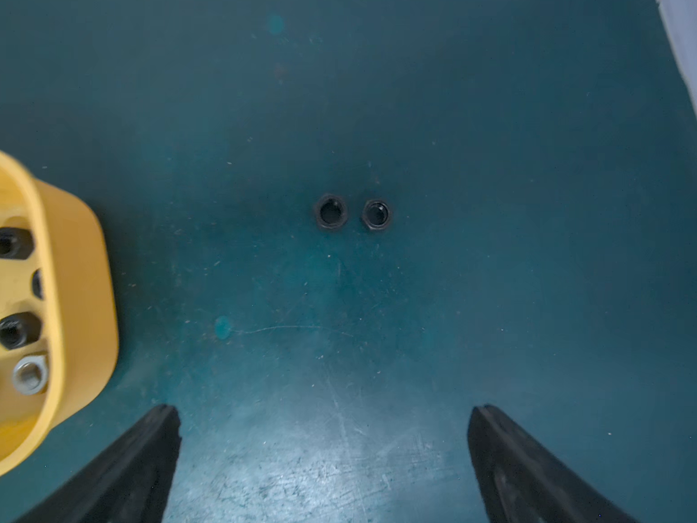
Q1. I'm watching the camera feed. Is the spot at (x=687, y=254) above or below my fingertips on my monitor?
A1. Above

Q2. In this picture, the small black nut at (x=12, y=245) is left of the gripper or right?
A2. Left

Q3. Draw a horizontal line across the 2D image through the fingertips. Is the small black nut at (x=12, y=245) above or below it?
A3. Above

